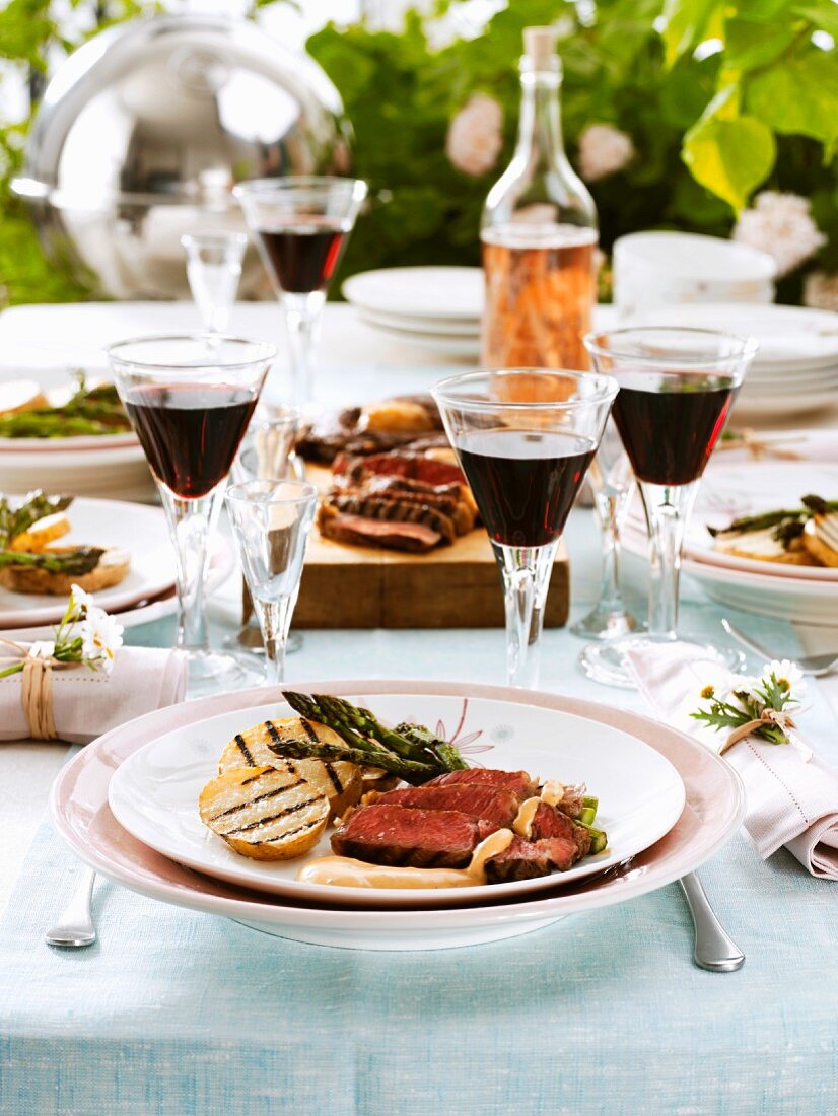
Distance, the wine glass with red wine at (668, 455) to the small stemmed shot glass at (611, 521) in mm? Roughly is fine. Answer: 105 mm
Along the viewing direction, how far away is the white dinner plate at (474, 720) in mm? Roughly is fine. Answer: 1054 mm
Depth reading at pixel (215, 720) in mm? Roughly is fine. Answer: 1039 mm
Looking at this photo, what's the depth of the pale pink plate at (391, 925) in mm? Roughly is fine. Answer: 873 mm
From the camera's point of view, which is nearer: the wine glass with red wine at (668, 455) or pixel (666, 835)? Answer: Pixel (666, 835)
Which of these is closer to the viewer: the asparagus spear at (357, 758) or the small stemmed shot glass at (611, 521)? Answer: The asparagus spear
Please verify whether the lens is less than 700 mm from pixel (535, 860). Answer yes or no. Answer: No
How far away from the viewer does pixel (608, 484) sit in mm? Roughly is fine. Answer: 1314 mm
